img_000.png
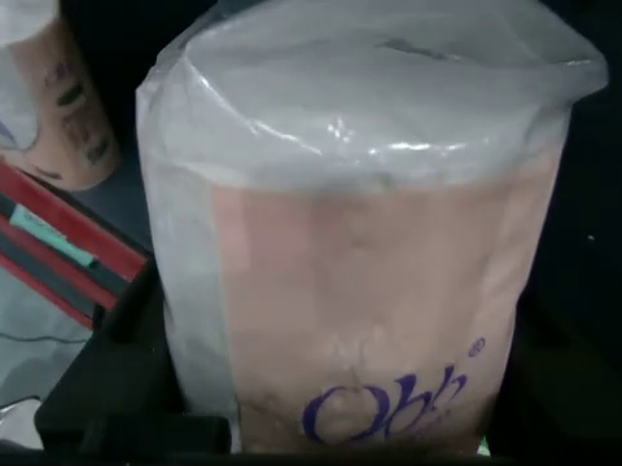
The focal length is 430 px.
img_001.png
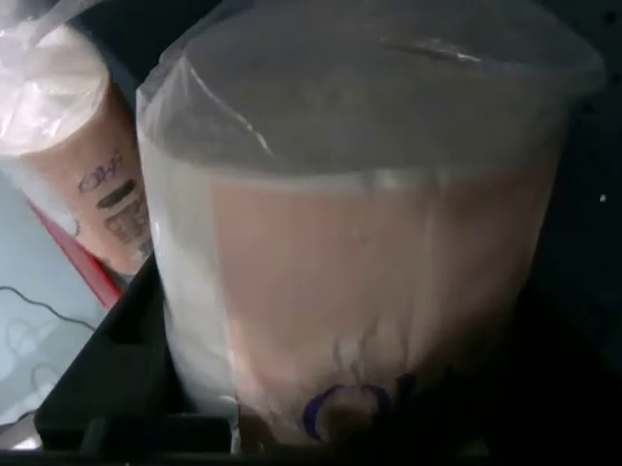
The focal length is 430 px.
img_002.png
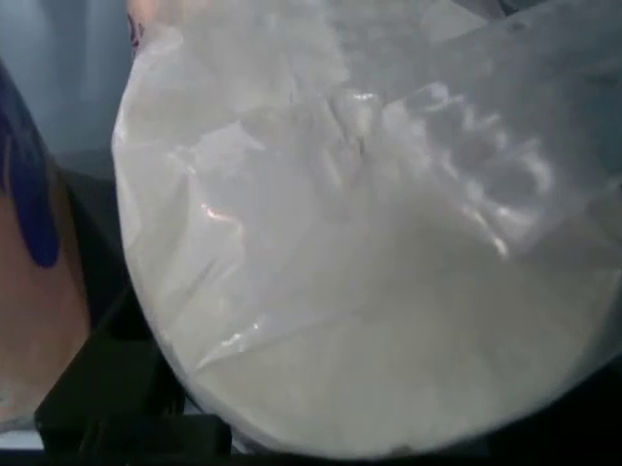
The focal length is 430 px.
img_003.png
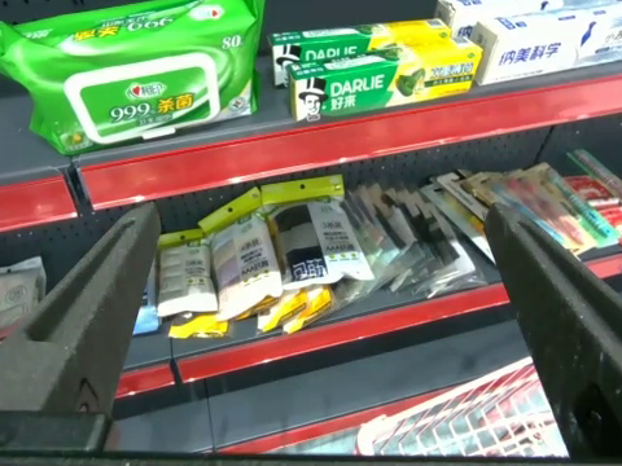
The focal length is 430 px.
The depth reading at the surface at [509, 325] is 42.3 inches.
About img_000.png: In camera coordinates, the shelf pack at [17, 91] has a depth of 10.9 inches.
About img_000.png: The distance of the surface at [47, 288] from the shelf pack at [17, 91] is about 41.6 inches.
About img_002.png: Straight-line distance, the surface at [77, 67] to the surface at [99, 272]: 6.5 inches.
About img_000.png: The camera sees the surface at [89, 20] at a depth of 13.9 inches.
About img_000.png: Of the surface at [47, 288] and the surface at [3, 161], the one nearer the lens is the surface at [3, 161].
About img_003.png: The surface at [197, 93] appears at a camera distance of 13.9 inches.
